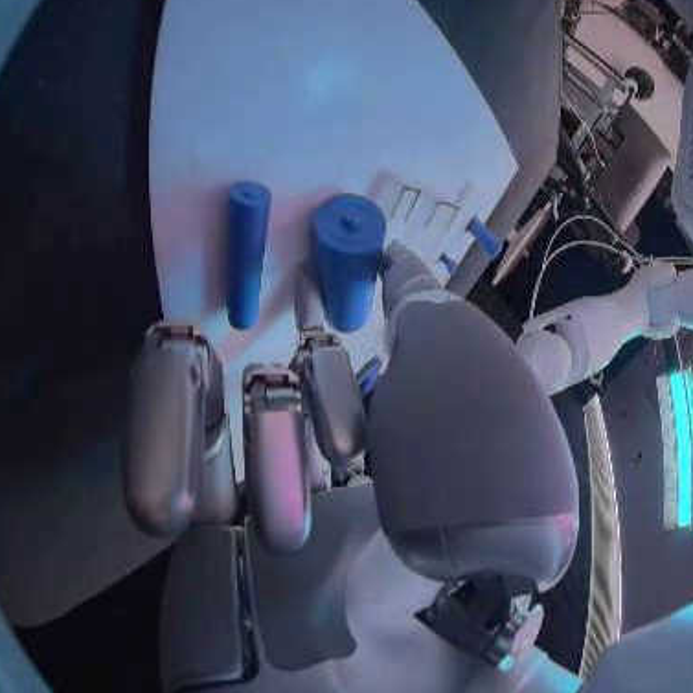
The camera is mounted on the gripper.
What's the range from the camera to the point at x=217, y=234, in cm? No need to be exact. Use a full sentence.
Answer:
The point at x=217, y=234 has a depth from the camera of 8 cm.
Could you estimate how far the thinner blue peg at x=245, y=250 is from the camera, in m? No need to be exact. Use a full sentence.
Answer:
The range from the camera to the thinner blue peg at x=245, y=250 is 0.08 m.
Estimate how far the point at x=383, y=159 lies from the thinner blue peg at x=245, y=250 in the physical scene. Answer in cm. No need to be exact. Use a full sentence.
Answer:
The thinner blue peg at x=245, y=250 and the point at x=383, y=159 sit about 8 cm from each other.
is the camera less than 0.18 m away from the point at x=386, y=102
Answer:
yes
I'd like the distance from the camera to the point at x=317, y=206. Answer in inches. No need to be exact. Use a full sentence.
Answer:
Along the camera's viewing axis, the point at x=317, y=206 is 4 in out.
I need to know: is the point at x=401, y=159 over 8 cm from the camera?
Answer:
yes
